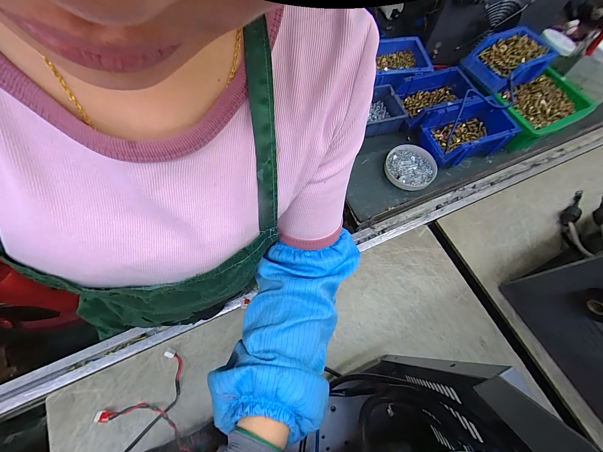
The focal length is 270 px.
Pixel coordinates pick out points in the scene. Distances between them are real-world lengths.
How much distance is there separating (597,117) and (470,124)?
323 mm

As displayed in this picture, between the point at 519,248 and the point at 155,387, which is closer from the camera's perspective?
the point at 155,387

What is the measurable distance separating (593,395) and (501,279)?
200mm

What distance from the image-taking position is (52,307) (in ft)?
2.875

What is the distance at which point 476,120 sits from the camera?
596 millimetres

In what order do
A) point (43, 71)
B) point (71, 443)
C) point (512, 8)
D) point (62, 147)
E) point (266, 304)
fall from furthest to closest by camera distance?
point (512, 8), point (71, 443), point (266, 304), point (62, 147), point (43, 71)

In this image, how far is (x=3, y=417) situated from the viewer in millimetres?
424

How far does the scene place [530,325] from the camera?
18.96 inches

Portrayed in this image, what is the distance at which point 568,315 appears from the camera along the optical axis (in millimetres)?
415

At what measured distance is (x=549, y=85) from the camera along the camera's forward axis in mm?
596

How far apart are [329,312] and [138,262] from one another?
0.591ft

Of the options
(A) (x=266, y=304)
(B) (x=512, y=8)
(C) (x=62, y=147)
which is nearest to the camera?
(C) (x=62, y=147)

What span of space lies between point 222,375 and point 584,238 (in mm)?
676

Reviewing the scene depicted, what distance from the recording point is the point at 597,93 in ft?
1.939

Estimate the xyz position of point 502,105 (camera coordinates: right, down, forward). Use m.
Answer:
(0.408, -0.244, 0.556)

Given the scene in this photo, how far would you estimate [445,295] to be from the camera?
503mm

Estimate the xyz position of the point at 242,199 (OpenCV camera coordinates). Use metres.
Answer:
(-0.046, -0.021, 0.211)

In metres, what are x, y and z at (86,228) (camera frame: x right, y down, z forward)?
(-0.150, 0.002, 0.191)

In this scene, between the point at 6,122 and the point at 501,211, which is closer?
the point at 6,122

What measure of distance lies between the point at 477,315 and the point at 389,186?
28.8 centimetres

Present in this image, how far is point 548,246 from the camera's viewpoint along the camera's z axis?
0.531 metres

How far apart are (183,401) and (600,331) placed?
605 millimetres

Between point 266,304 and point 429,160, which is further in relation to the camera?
point 429,160
